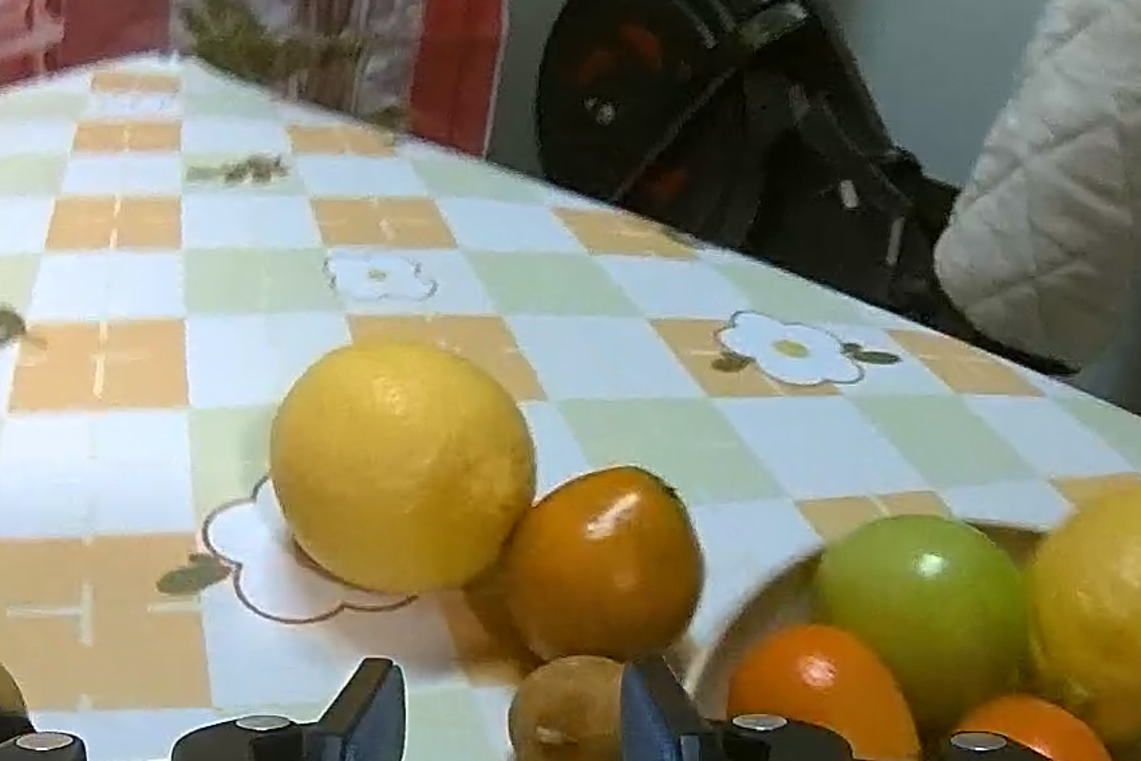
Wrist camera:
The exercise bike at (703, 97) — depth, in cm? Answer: I'd estimate 113.4 cm.
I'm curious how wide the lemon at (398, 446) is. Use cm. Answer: Around 5.7 cm, I'd say.
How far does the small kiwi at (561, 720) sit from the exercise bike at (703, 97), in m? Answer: 1.083 m
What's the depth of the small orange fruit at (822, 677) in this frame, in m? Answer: Somewhere near 0.176 m.
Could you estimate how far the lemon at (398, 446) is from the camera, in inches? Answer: Depth: 7.9 in.
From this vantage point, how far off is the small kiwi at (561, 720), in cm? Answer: It's roughly 17.9 cm from the lens.
